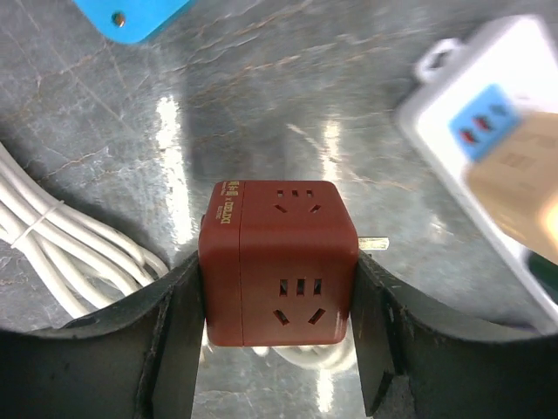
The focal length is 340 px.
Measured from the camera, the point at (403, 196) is 229 millimetres away.
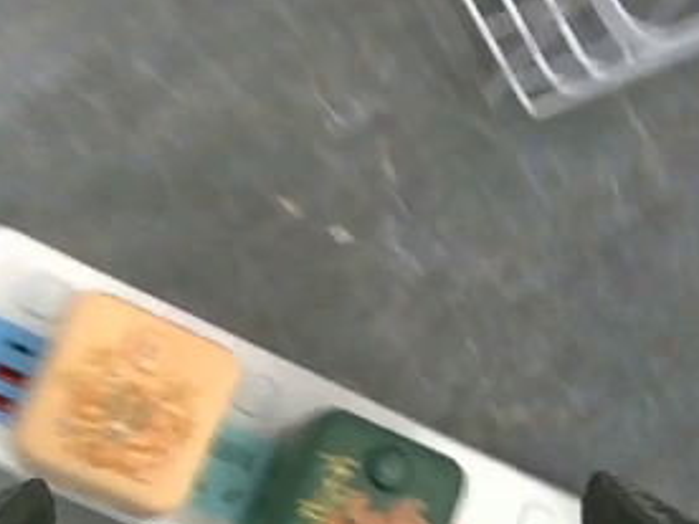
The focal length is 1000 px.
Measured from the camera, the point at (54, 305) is 357 millimetres away.
